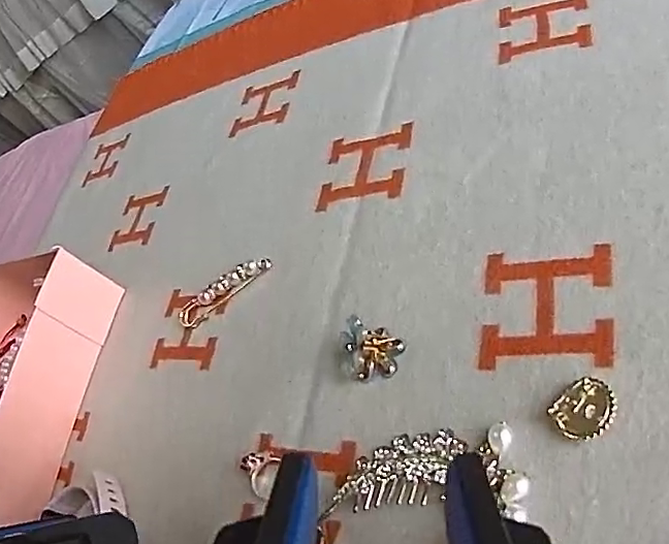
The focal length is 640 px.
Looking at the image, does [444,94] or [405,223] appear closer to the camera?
[405,223]

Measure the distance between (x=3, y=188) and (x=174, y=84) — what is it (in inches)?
29.99

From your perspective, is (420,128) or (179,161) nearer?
(420,128)

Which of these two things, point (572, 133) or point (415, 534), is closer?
point (415, 534)

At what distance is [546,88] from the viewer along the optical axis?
250 mm

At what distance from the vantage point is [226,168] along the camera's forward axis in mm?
360

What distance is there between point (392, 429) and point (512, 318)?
0.182ft

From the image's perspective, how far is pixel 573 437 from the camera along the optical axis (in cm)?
16.8

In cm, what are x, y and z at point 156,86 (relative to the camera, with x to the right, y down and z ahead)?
(-15.1, -15.7, 50.1)

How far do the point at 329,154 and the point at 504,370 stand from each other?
0.508ft

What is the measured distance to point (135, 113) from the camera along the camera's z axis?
0.494m

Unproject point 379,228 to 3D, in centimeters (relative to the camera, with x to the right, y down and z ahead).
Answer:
(1.9, -1.8, 26.2)

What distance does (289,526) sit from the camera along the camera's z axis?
9.6 cm

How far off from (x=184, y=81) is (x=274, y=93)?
0.421 ft

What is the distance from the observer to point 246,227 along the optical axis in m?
0.317

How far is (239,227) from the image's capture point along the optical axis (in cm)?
32.1

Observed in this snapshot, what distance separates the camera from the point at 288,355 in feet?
0.835
